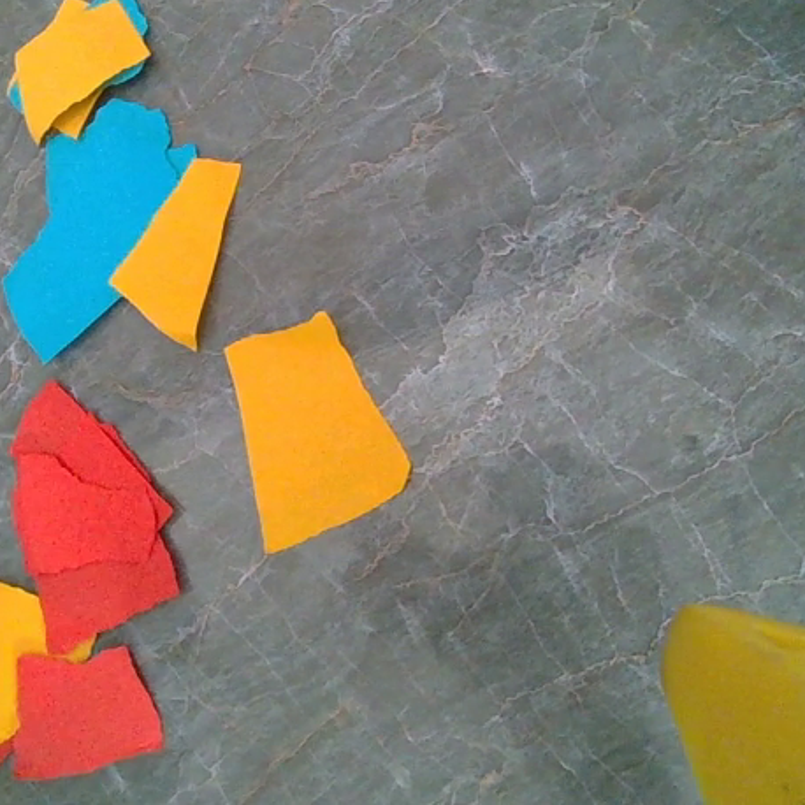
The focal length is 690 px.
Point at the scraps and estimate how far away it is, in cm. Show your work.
Position in the image: (310, 429)
Edges: (279, 331), (343, 523)
Span in the image = √((343 - 279)² + (523 - 331)²) = 202 px
True span ≈ 6.4 cm
Depth = focal length · true span / span in the image = 690 · 6.4 / 202 = 21.9 cm
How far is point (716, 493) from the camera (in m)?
0.181
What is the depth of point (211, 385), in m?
0.228
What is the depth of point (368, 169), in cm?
22.4
